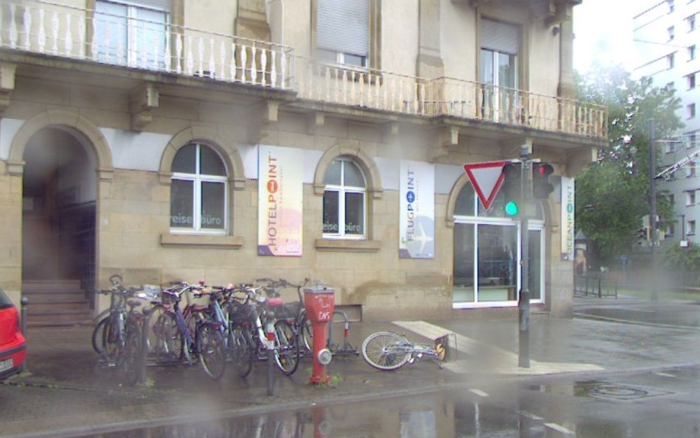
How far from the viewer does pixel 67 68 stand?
13214 mm

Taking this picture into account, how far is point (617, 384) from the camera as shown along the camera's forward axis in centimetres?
994

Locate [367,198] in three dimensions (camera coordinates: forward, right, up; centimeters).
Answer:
(1796, 38, 45)

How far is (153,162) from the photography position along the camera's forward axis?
14.6m

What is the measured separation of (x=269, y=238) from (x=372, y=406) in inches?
183

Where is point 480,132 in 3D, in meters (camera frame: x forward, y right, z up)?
(20.20, 3.27, 2.08)

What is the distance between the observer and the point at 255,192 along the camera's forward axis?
52.5 feet

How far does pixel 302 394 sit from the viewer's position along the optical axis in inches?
356

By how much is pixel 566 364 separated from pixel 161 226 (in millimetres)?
7657

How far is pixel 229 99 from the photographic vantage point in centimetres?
1576

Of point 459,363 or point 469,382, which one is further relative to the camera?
point 459,363

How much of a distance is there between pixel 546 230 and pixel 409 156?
17.3 ft

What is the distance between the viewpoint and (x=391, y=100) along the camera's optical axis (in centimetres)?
1841

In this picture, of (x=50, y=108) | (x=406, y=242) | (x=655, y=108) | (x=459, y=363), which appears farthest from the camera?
(x=655, y=108)

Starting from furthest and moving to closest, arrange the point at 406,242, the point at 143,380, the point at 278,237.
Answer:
the point at 406,242 → the point at 278,237 → the point at 143,380

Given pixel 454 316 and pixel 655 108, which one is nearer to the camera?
pixel 454 316

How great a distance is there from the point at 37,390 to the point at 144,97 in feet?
22.4

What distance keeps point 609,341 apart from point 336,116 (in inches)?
283

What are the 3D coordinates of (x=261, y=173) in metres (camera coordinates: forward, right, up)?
(16.13, -1.88, 0.90)

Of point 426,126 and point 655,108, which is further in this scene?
point 655,108

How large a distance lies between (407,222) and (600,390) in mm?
9423

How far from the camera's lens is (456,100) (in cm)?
1850

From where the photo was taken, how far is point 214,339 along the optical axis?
31.4 ft
